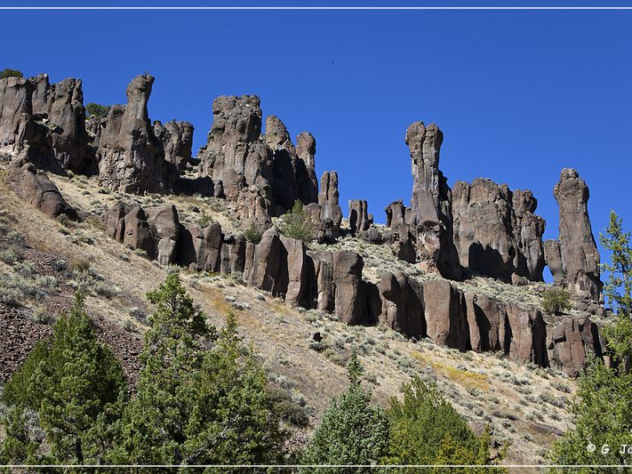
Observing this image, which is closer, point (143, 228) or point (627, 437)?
point (627, 437)

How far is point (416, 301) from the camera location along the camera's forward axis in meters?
48.3

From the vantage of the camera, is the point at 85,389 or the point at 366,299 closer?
the point at 85,389

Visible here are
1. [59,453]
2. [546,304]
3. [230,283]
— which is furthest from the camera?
[546,304]

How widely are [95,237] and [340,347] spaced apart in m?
16.3

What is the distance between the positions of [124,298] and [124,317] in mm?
3032

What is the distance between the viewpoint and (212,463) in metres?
14.3

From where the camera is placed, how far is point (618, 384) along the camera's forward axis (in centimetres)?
1531

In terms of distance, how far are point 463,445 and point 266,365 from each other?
12862 millimetres

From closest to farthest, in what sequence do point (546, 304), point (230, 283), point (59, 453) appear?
point (59, 453) < point (230, 283) < point (546, 304)

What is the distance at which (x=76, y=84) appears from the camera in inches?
2935

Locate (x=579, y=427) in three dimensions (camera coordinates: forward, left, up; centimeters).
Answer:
(1562, -576, -417)

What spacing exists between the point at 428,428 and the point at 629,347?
6091mm

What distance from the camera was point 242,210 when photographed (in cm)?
6470

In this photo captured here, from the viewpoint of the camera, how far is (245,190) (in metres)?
68.3

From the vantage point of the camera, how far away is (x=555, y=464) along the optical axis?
1713 centimetres

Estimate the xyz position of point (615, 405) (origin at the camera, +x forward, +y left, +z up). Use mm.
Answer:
(14997, -6297, -3532)

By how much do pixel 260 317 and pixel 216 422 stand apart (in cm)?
2405

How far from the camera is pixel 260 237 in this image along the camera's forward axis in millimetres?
53093

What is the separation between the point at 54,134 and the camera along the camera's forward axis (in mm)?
61007

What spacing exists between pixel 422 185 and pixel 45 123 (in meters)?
38.6

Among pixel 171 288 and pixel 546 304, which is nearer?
pixel 171 288

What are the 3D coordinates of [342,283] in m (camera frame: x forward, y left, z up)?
(45.98, -1.72, -2.99)
